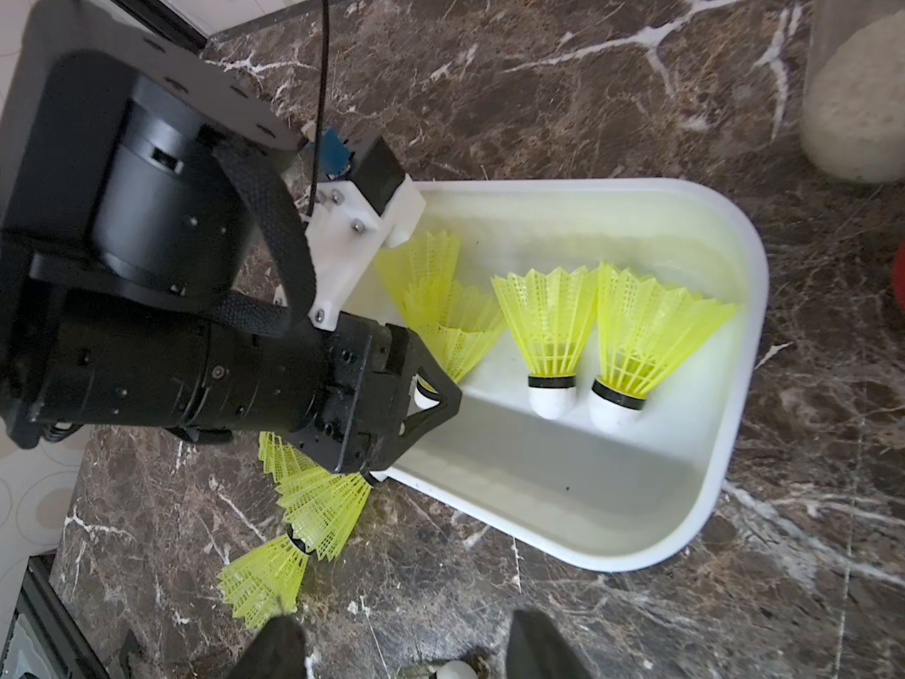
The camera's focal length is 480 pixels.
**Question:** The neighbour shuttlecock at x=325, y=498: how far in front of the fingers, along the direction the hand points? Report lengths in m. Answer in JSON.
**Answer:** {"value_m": 0.190}

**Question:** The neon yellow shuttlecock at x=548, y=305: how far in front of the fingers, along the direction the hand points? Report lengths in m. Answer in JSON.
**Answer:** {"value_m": 0.180}

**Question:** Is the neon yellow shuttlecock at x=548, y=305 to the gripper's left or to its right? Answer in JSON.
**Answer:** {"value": "right"}

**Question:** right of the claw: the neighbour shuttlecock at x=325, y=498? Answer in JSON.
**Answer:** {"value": false}

